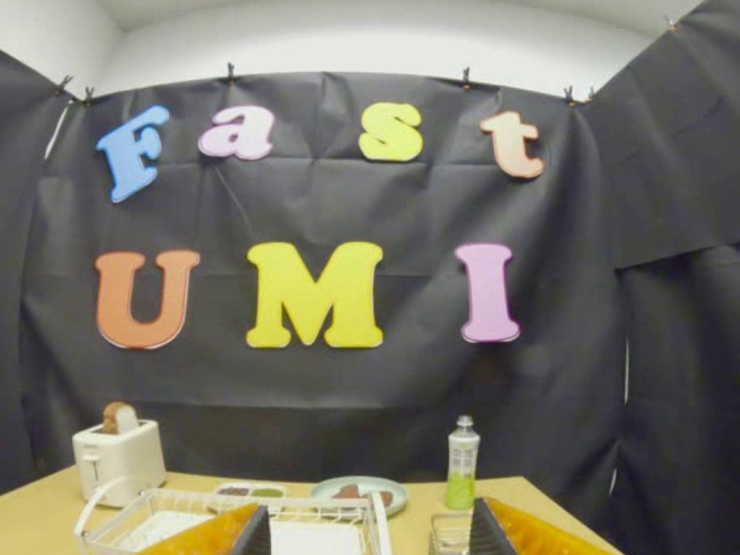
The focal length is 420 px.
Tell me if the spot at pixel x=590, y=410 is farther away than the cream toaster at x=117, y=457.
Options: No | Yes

Yes

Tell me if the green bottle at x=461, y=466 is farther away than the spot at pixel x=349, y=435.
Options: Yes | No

No

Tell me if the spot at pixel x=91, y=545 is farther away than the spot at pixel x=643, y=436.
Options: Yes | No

No

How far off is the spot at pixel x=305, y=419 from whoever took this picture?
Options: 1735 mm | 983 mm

983 mm

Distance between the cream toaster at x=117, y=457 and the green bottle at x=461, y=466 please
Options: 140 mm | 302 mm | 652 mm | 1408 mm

652 mm

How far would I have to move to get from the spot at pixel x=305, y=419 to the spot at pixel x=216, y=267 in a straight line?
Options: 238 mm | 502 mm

502 mm

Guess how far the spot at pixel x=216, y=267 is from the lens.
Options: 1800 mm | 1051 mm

1051 mm

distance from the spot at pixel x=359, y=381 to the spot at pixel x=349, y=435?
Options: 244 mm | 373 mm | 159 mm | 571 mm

159 mm

